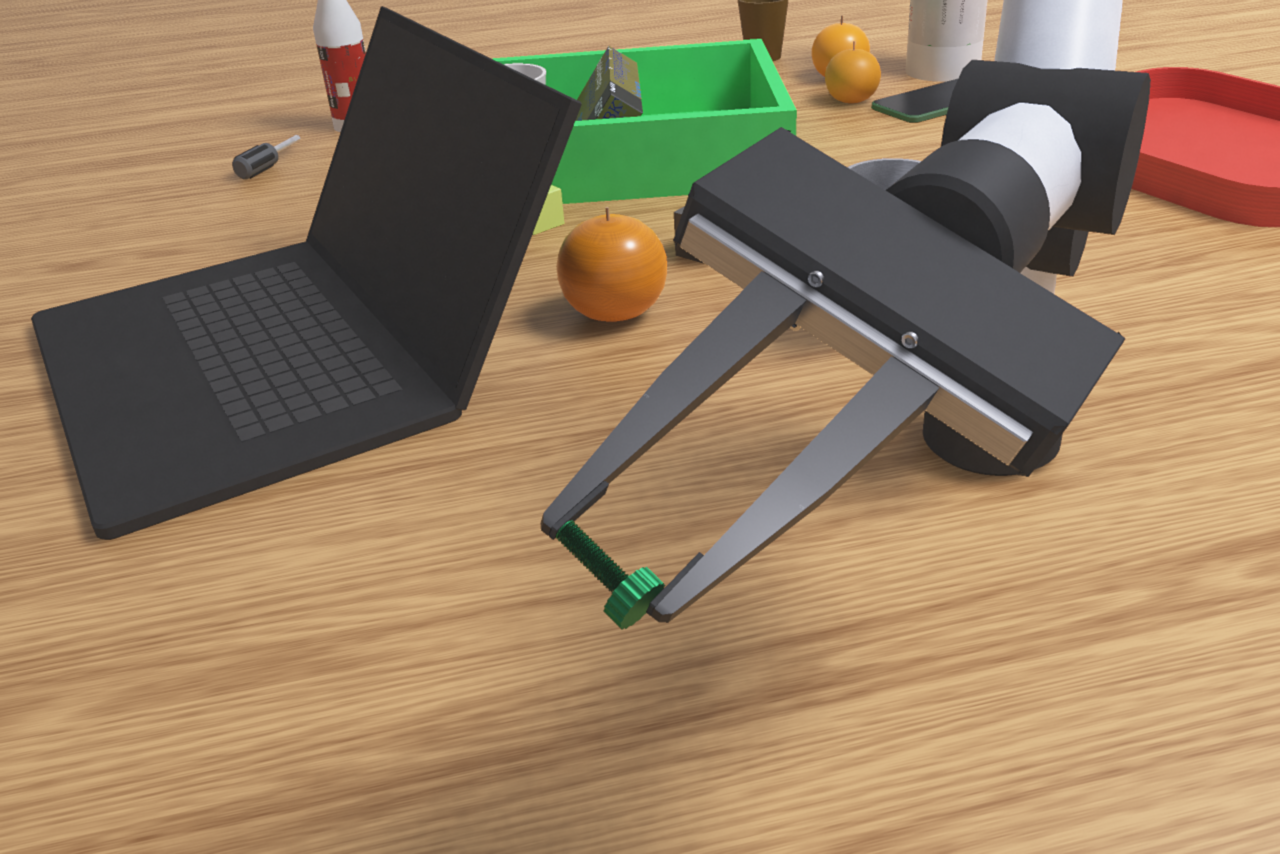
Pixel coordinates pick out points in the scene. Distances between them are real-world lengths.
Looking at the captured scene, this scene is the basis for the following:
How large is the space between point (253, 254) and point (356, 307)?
0.194 metres

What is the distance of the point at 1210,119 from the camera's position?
115.7cm

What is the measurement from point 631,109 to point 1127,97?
2.271 feet

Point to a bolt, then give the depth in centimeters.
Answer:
(622,587), 25.1 centimeters

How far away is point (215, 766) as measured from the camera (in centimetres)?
52.1

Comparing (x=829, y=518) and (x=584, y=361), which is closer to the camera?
(x=829, y=518)

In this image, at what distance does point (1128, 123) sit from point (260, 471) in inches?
20.68

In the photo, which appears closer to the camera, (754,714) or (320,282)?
(754,714)

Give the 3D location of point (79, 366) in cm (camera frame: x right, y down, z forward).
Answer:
(-41.6, -4.5, 83.5)

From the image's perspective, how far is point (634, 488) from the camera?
68.4 cm

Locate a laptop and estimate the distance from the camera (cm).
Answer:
(323, 306), 89.3 cm

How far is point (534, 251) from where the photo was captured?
3.247ft

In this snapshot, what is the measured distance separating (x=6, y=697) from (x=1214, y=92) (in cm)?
122.2

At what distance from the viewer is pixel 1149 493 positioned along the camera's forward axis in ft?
2.129

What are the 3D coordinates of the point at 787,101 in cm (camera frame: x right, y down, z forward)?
(13.9, -30.7, 106.1)

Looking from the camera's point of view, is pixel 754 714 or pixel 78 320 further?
pixel 78 320

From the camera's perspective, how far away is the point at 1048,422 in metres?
0.323

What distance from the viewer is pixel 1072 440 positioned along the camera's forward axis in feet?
2.290

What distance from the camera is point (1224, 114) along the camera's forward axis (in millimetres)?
1167
